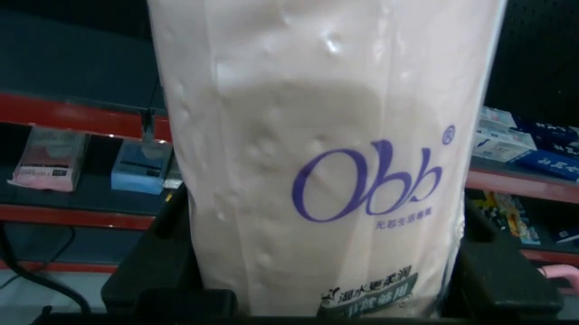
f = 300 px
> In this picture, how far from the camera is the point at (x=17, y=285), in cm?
approximately 93.2 centimeters
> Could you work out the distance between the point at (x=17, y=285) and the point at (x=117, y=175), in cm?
approximately 60.6 centimeters
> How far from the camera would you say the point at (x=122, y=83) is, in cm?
approximately 41.0 centimeters
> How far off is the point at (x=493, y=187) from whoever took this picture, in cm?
approximately 55.7 centimeters
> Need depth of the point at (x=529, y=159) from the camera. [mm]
approximately 541 millimeters
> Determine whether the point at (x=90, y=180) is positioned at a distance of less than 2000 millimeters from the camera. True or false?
true
